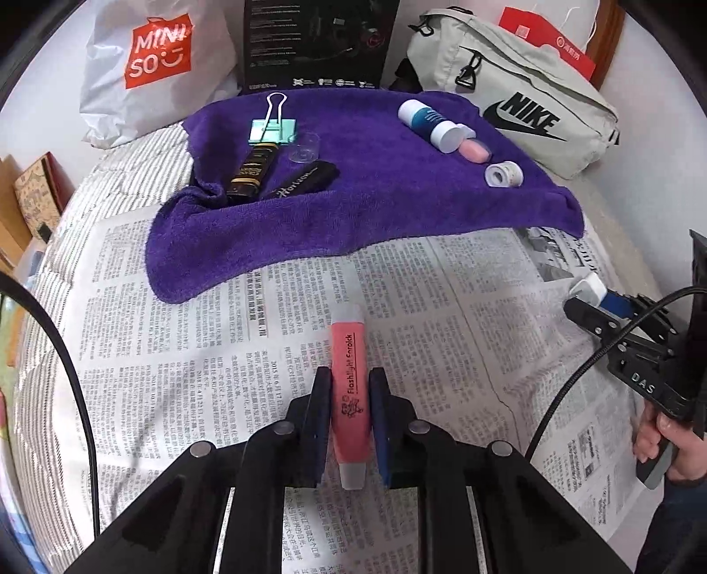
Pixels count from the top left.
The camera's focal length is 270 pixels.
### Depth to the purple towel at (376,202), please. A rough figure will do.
About 15cm

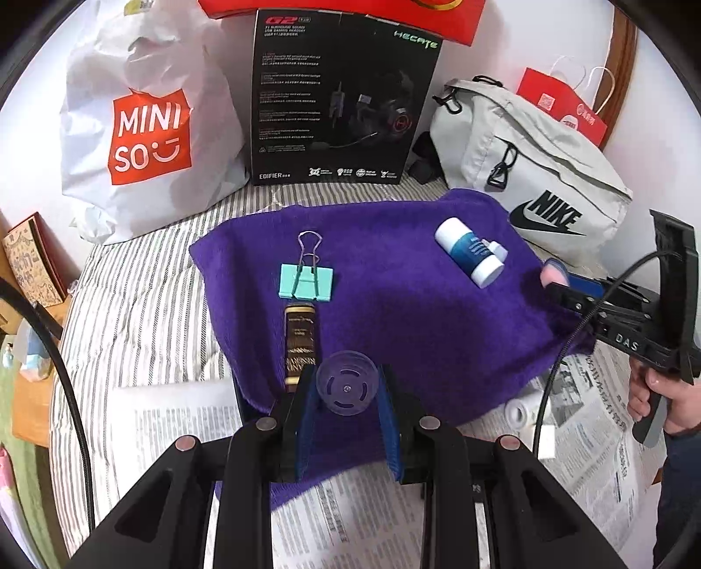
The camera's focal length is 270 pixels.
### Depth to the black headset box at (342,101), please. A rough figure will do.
About 24cm

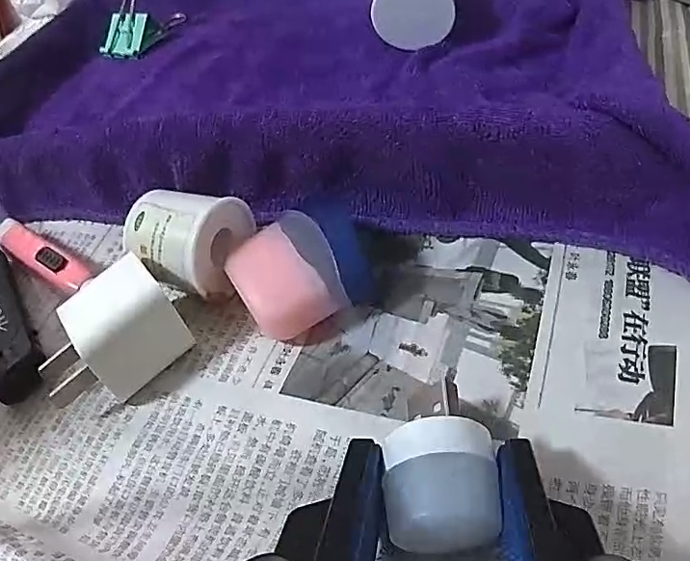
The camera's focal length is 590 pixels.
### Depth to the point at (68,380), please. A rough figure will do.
About 15cm

